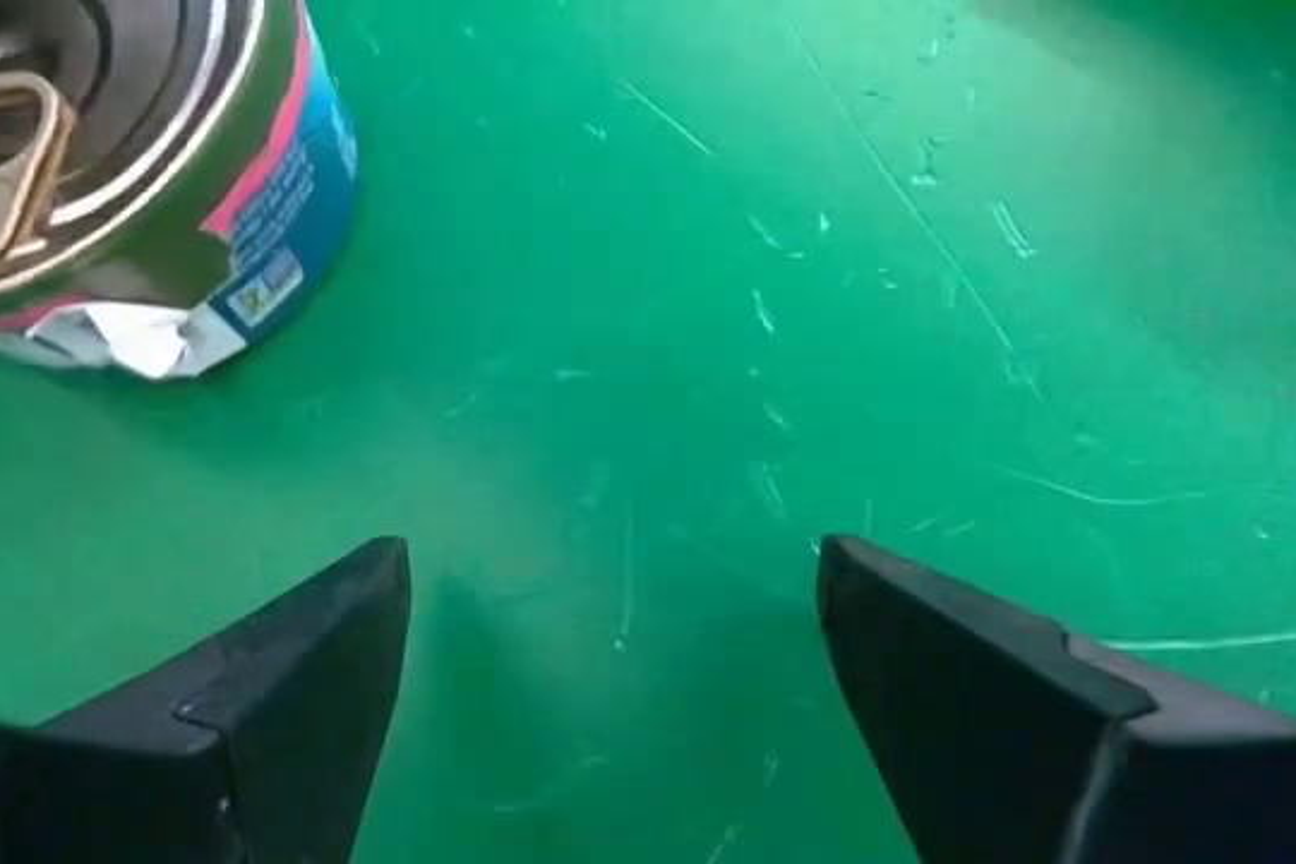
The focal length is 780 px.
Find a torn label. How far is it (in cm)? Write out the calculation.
Pixel: (152, 337)
Endpoints: (27, 338), (245, 345)
Apparent size = sqrt((245 - 27)^2 + (345 - 338)^2) = 218 px
Real size ≈ 3.3 cm
Depth = focal length * real size / apparent size = 780 * 3.3 / 218 = 11.8 cm
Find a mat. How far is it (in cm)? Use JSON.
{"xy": [615, 363], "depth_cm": 13.2}
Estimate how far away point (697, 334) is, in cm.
13.1
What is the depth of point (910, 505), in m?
0.117
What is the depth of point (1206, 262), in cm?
12.3
